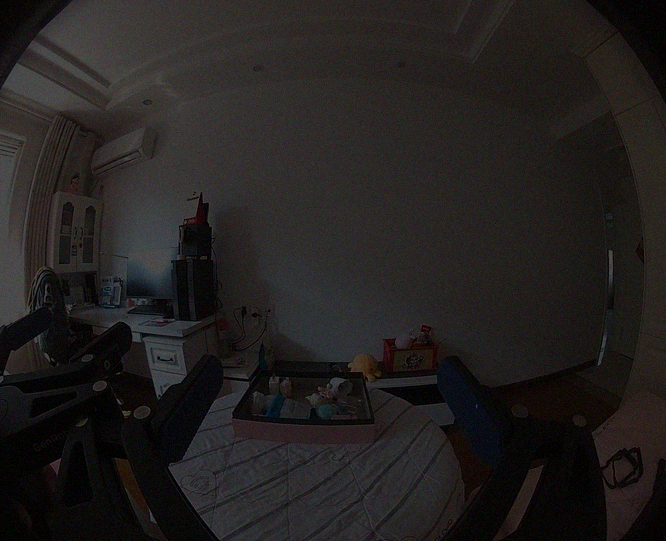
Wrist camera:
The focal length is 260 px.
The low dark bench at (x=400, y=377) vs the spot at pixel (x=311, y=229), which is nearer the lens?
The low dark bench at (x=400, y=377).
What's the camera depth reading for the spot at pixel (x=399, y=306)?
5.5 ft.
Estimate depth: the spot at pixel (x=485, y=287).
5.5 ft.
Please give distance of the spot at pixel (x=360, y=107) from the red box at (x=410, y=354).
6.0 ft.
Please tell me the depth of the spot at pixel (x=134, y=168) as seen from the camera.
5.6 ft.
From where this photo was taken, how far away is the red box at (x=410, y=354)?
4.9 ft.
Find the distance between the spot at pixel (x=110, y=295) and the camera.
5.5 ft.
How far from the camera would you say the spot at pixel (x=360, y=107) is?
5.4 ft.
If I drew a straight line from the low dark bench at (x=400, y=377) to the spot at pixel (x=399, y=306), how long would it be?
1.6 ft.
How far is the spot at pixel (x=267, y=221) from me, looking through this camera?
5.5 ft.
